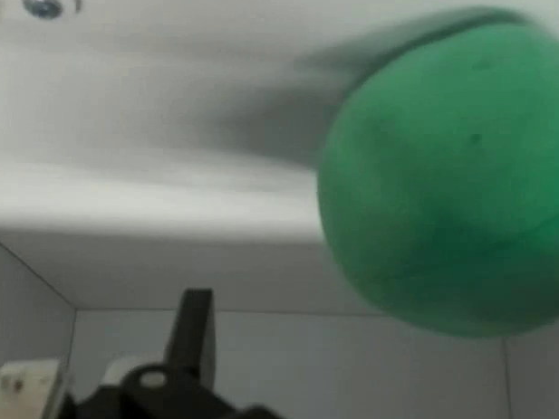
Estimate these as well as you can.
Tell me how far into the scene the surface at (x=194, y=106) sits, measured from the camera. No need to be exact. About 18 cm
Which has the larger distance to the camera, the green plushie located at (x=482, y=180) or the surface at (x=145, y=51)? The surface at (x=145, y=51)
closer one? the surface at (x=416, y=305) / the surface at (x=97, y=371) The surface at (x=416, y=305)
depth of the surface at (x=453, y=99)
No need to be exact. About 13 cm
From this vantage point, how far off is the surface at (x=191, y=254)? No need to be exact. About 28 cm
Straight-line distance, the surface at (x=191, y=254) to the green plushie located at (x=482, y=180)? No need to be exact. About 17 cm
